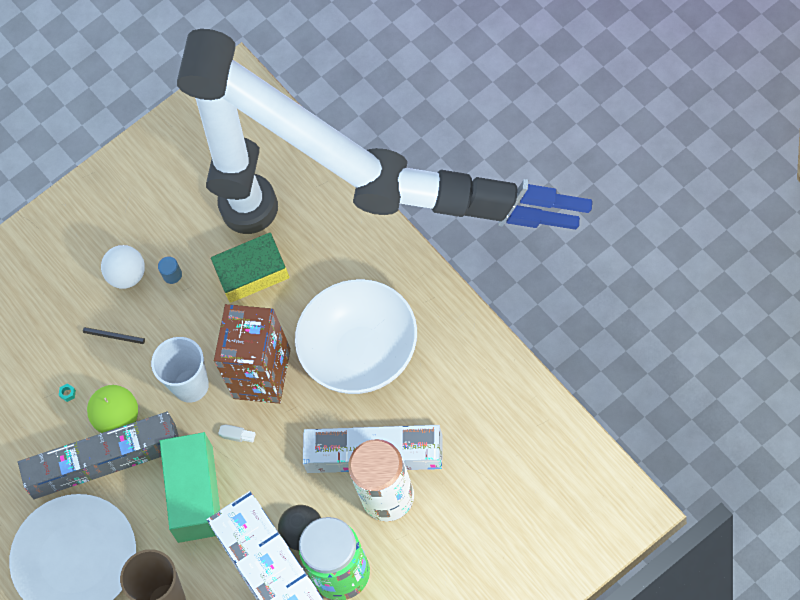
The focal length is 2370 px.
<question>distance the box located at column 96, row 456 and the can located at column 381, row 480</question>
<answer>Straight line: 0.39 meters.</answer>
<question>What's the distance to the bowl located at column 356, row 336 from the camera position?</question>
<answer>The camera is 3.04 meters from the bowl located at column 356, row 336.</answer>
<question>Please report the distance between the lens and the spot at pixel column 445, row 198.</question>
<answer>Maybe 2.93 meters.</answer>
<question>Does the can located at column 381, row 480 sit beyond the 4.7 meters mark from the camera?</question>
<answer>No.</answer>
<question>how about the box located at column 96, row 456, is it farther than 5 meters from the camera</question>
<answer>No.</answer>
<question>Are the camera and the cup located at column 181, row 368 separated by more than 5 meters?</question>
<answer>No.</answer>
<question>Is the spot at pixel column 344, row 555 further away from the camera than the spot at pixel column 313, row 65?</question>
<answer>No.</answer>
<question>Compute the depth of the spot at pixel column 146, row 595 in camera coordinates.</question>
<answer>2.92 meters from the camera.</answer>
